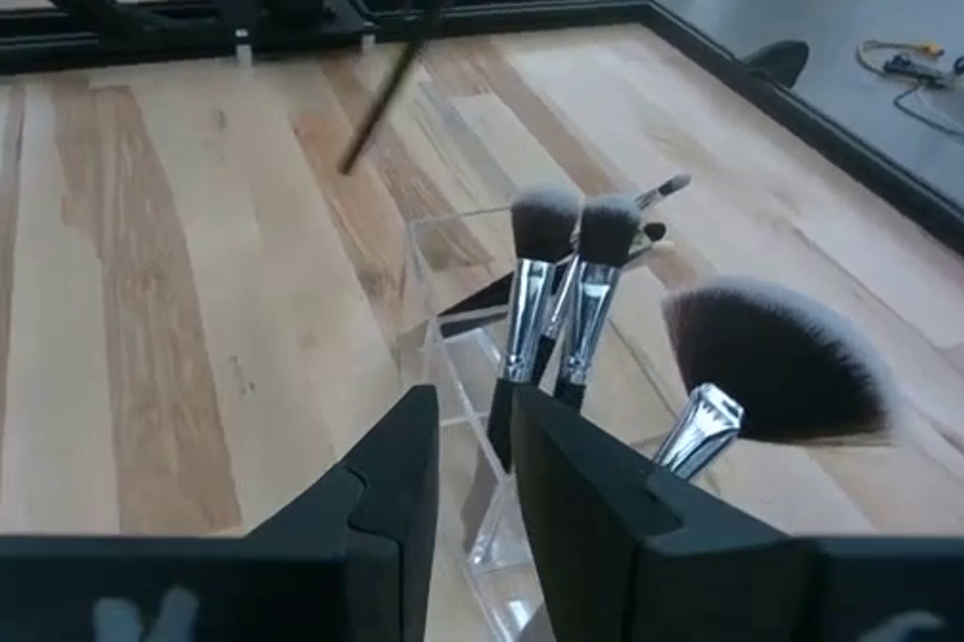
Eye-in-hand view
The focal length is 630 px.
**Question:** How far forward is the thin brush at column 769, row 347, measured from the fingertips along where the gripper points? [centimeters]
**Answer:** 6.0 cm

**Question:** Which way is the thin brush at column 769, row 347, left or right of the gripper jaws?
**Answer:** right

